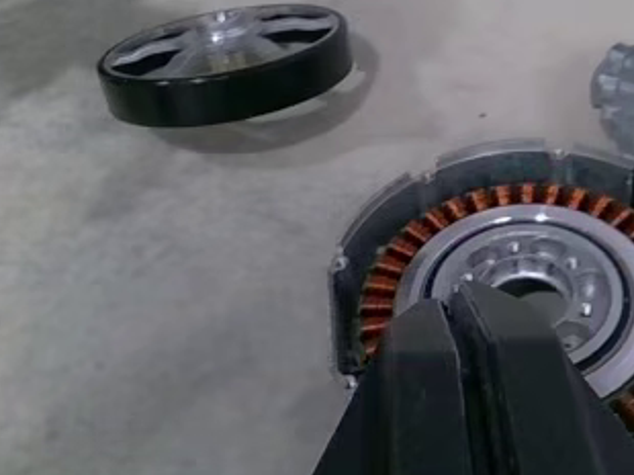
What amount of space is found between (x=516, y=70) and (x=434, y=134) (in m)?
0.04

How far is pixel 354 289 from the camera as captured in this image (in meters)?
0.16

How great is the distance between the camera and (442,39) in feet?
0.86

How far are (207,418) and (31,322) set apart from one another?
0.214ft

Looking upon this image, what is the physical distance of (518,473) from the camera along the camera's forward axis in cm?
6.1

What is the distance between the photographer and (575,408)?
0.218 feet

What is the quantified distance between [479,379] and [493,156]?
0.373 feet

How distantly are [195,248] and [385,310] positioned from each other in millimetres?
87

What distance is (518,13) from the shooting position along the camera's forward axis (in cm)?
26.3

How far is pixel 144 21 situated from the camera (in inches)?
12.32

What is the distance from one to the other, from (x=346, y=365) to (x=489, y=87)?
120mm

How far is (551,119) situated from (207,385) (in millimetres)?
117

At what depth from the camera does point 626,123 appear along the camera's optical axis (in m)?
0.20

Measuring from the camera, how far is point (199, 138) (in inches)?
10.04

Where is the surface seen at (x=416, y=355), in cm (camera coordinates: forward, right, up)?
(7.3, 0.9, -1.1)

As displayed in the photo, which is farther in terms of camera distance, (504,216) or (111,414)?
(111,414)

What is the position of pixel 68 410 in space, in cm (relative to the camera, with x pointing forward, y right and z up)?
(19.2, -5.7, -4.0)

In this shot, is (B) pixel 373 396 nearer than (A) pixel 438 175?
Yes

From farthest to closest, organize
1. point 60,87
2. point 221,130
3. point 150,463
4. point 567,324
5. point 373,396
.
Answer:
point 60,87
point 221,130
point 150,463
point 567,324
point 373,396

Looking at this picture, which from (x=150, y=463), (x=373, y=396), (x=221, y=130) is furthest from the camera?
(x=221, y=130)

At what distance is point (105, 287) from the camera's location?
21.8cm

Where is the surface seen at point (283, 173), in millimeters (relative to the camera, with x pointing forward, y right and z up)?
(235, -9, 18)

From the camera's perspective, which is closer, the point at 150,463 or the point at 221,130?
the point at 150,463
